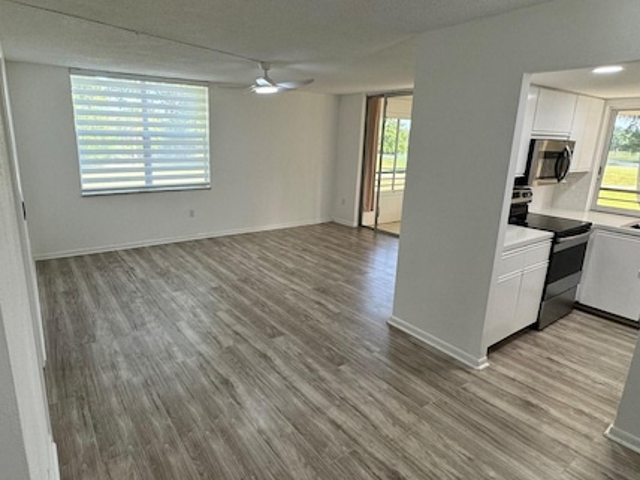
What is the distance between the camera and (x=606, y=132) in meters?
4.04

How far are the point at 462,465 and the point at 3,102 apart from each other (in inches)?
120

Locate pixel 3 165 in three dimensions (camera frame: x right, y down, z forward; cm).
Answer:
(-110, -26, 115)

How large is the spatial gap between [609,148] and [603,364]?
7.44 feet

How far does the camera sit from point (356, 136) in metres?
6.54

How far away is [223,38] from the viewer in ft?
9.09

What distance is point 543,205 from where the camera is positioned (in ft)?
13.8

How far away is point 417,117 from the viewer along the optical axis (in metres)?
2.89

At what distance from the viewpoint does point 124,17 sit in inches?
89.1

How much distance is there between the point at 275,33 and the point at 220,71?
1.82m

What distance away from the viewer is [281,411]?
2.24 metres

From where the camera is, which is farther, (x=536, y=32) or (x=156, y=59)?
(x=156, y=59)

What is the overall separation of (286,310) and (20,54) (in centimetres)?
366

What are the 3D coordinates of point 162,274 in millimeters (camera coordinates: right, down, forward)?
(-1873, 396, 4143)

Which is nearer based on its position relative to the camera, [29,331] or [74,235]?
[29,331]

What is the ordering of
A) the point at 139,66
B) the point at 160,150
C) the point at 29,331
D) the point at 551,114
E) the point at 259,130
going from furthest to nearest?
the point at 259,130 → the point at 160,150 → the point at 139,66 → the point at 551,114 → the point at 29,331

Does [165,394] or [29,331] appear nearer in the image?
[29,331]

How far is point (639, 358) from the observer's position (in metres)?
2.23

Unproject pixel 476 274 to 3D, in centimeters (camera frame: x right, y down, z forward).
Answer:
(106, 23, 274)

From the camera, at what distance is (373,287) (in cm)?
419

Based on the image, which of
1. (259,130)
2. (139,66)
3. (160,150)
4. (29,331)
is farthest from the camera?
(259,130)

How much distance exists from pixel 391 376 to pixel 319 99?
5082mm

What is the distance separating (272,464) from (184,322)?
1633 millimetres
